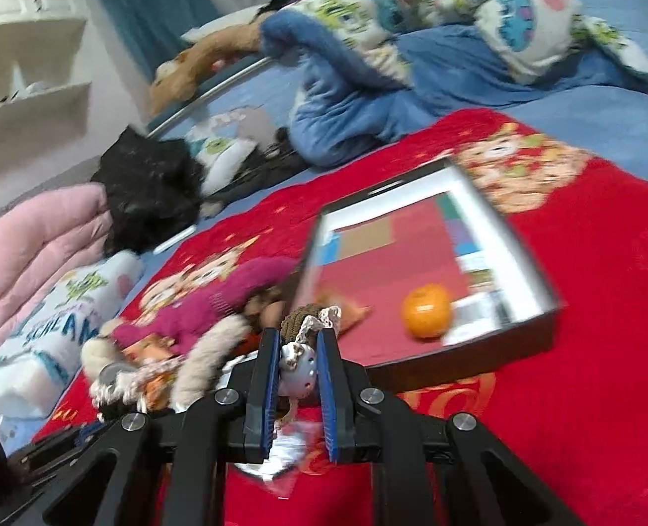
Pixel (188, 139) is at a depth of 1.33 m.
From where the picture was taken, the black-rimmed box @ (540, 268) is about 0.16 m away.
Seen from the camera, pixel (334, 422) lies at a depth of 0.07 m.
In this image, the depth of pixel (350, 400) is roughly 0.08 m.
